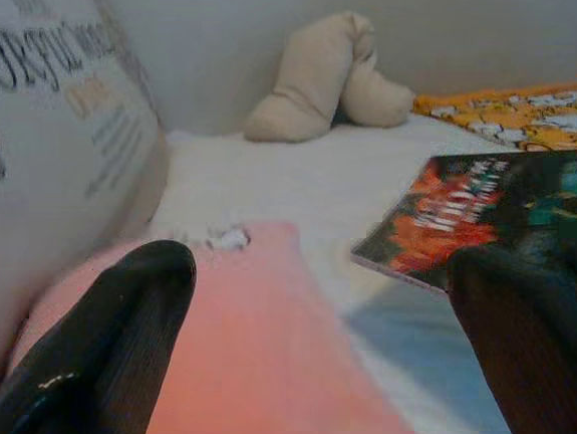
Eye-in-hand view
The spot at (324, 409) has a depth from the camera of 191 millimetres.
From the lens, the spot at (55, 41) is about 538 millimetres away.
In the real scene, the spot at (368, 416) and the spot at (224, 385) are separated by 71 millimetres, point to point.
The direct distance between the spot at (55, 41) and the spot at (324, 409) works out to 569 millimetres.
The spot at (541, 223) and the spot at (224, 385) differ in depth, and the closer of them is the spot at (224, 385).
Depth comparison of the spot at (516, 164) and the spot at (131, 239): the farther is the spot at (131, 239).
From the viewpoint of this photo, the spot at (368, 416) is 196 millimetres away.
The distance separating the spot at (541, 223) and the spot at (516, 164) is roughly 73 millimetres.
